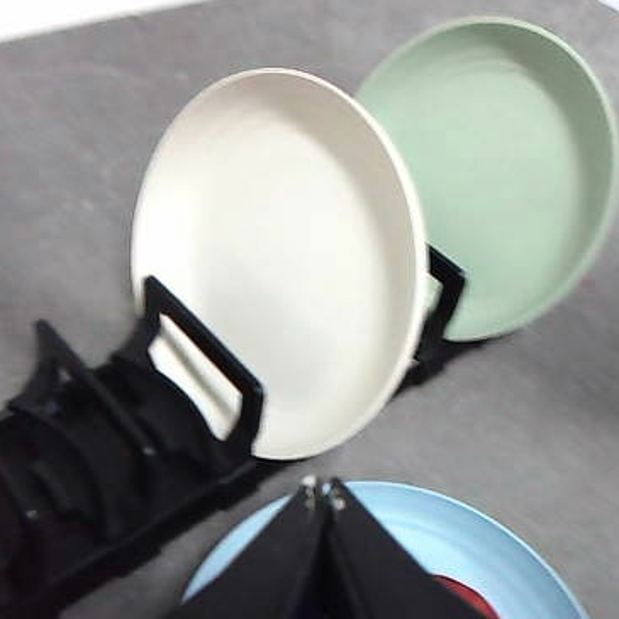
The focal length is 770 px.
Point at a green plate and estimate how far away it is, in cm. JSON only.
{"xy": [497, 114], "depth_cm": 50.8}
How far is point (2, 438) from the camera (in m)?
0.426
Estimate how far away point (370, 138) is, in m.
0.365
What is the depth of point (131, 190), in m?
0.622
